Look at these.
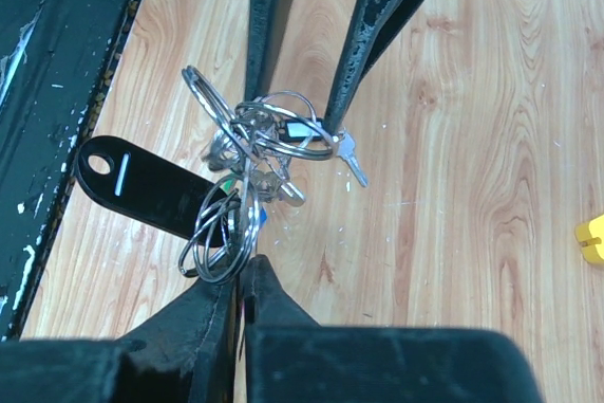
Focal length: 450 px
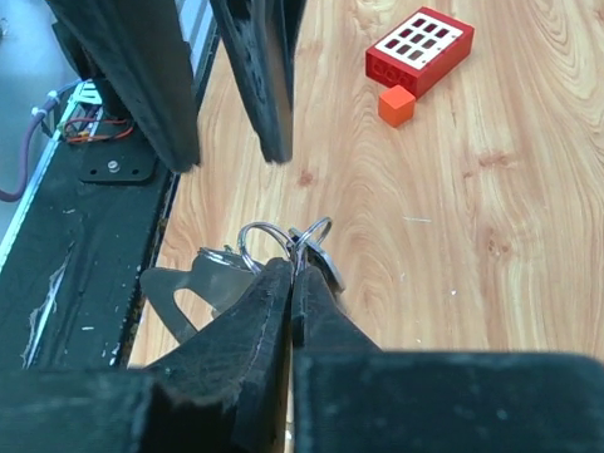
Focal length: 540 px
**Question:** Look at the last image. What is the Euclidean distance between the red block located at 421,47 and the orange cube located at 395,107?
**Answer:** Roughly 79 mm.

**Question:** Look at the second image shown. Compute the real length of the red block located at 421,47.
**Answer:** It's 104 mm long.

